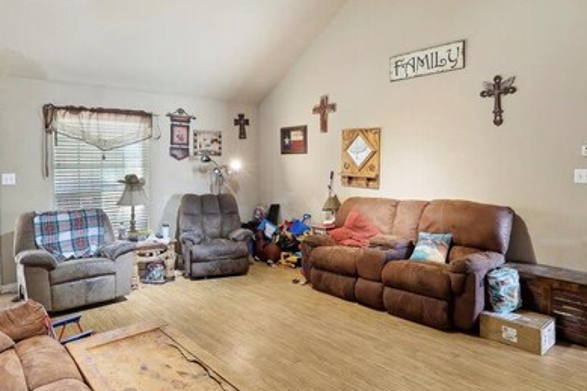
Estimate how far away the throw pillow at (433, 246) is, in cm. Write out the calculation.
Edge pixels: (413, 248), (450, 248)
Actual size ≈ 34.6 cm
Size in the image = 450 - 413 = 37 px
Focal length ≈ 410 px
Depth = focal length * actual size / size in the image = 410 * 34.6 / 37 = 383.4 cm
